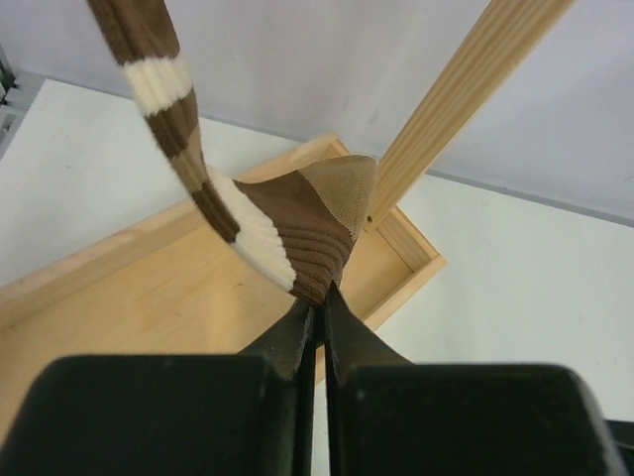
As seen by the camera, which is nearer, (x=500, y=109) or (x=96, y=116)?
(x=96, y=116)

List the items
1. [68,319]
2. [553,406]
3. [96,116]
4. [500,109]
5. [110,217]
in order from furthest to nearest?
[500,109] → [96,116] → [110,217] → [68,319] → [553,406]

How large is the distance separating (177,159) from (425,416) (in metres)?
0.060

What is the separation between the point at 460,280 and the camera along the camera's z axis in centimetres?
55.8

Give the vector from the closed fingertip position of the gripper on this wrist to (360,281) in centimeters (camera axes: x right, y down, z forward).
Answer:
(4.9, 3.5, 34.7)

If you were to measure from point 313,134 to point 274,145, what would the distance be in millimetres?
69

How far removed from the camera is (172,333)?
15.61 inches

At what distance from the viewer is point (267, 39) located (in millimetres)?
461

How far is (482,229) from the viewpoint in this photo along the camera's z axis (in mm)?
621

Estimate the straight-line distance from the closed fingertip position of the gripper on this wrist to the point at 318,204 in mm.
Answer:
34

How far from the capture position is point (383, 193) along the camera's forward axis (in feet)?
1.561

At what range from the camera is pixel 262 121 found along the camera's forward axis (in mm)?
568

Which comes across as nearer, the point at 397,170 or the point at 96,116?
the point at 397,170

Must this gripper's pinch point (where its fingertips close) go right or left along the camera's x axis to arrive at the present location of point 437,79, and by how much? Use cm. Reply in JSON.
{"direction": "right", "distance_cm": 10.6}

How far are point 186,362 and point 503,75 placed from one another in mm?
351

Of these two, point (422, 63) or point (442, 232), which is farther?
point (442, 232)

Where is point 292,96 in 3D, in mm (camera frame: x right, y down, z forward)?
(-41, -197, 534)

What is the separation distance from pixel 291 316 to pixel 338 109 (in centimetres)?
49.4

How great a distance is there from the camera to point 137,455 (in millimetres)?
30

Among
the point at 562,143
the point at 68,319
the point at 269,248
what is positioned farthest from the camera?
the point at 562,143

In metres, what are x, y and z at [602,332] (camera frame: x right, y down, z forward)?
(0.441, 0.147, 0.603)

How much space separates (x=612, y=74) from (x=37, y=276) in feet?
2.265

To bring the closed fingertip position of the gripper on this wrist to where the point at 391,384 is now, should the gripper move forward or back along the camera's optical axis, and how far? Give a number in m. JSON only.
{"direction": "back", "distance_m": 0.117}

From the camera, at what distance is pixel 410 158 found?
41.9 cm

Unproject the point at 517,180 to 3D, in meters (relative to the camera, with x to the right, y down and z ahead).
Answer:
(0.346, -0.103, 0.683)

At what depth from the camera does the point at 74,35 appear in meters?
0.455

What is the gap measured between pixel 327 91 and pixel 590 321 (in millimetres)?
538
